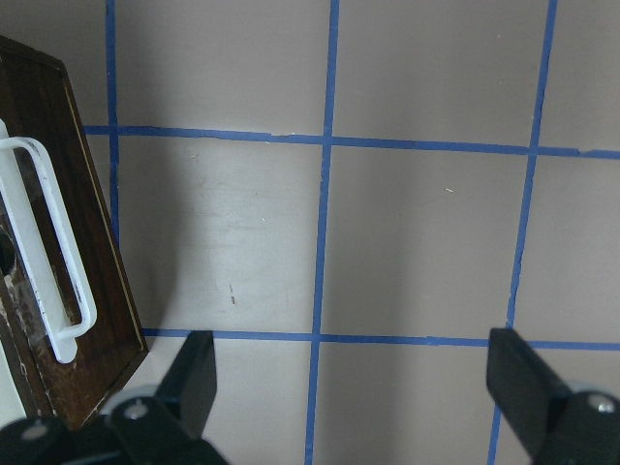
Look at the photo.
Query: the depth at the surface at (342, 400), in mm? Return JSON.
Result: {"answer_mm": 567}
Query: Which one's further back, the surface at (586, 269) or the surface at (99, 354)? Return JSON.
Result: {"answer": "surface at (586, 269)"}
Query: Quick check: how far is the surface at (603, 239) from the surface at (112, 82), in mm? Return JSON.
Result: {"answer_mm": 591}
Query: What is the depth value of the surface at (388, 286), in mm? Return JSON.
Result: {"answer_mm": 542}
